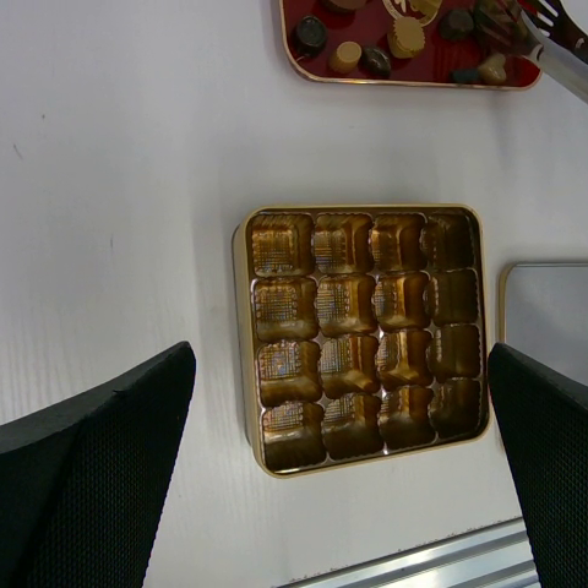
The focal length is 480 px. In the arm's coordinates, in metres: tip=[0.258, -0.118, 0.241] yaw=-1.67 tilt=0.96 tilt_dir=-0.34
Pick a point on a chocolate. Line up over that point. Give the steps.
Chocolate: at (310, 36)
Spot straight below the gripper: (257, 336)
Error right in the picture: about 0.043 m
Error up in the picture: about 0.225 m
Picture right, in the arm's axes = (cos(yaw), sin(yaw)) = (cos(-1.67), sin(-1.67)) = (-0.099, -0.995)
Picture up, in the arm's axes = (-sin(yaw), cos(yaw)) = (0.995, -0.099)
Move = error right * picture right + error up * picture up = 0.043 * (-0.099, -0.995) + 0.225 * (0.995, -0.099) = (0.220, -0.065) m
New position = tip + move = (0.258, -0.118) + (0.220, -0.065) = (0.478, -0.183) m
Distance to move = sqrt(0.220^2 + (-0.065)^2) = 0.229 m
Lined up already (within 0.02 m)? 0.229 >= 0.02, so no
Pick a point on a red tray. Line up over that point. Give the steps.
Red tray: at (365, 27)
Spot straight below the gripper: (257, 336)
Error right in the picture: about 0.092 m
Error up in the picture: about 0.248 m
Picture right, in the arm's axes = (cos(yaw), sin(yaw)) = (cos(-1.67), sin(-1.67)) = (-0.099, -0.995)
Picture up, in the arm's axes = (-sin(yaw), cos(yaw)) = (0.995, -0.099)
Move = error right * picture right + error up * picture up = 0.092 * (-0.099, -0.995) + 0.248 * (0.995, -0.099) = (0.238, -0.116) m
New position = tip + move = (0.258, -0.118) + (0.238, -0.116) = (0.496, -0.234) m
Distance to move = sqrt(0.238^2 + (-0.116)^2) = 0.265 m
Lined up already (within 0.02 m)? 0.265 >= 0.02, so no
